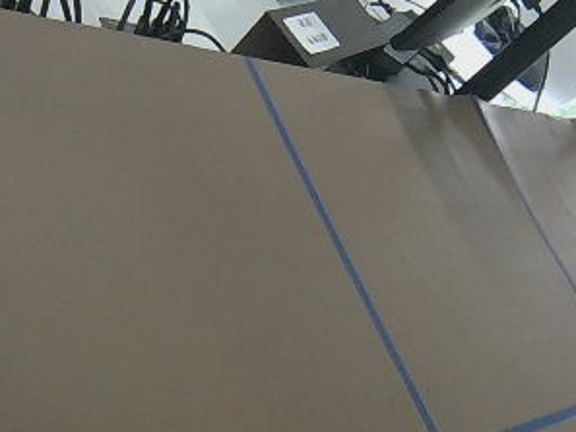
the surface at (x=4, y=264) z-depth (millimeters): 520
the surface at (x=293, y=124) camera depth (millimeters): 835
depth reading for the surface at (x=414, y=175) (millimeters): 942
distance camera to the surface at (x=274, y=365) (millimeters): 627
